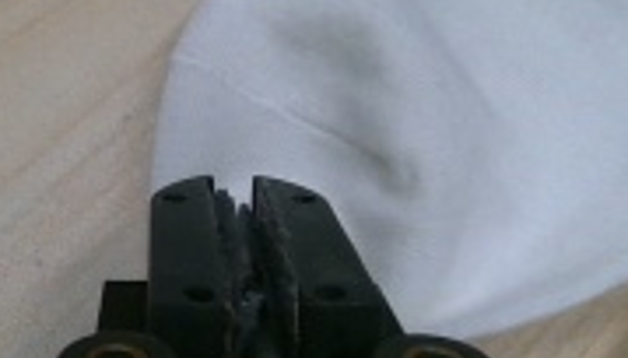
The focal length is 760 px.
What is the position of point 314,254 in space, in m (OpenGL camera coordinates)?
(0.000, -0.008, -0.081)

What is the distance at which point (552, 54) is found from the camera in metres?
0.132

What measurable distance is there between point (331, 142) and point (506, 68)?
0.033 m

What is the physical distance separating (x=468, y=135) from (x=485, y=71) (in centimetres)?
1.6

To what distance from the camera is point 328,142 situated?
4.25 inches

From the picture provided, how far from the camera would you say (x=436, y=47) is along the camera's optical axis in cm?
11.9

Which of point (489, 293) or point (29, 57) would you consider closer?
point (489, 293)

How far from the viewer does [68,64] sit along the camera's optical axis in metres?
0.124

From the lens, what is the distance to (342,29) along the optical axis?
11.4 centimetres

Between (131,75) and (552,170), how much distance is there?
66 millimetres

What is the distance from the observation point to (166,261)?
0.257 ft

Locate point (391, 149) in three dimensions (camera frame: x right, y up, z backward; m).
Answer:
(0.010, 0.004, -0.108)

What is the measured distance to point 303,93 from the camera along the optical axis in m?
0.111

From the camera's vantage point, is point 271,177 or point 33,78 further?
point 33,78

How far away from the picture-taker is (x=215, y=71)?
0.111 metres

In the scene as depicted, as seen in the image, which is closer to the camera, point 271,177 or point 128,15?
point 271,177

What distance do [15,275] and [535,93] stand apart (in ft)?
0.269

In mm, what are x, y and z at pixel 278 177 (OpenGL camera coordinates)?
(-5, 0, -104)

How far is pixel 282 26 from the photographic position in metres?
0.116

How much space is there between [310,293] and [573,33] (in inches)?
3.57

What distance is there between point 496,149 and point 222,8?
0.149 ft
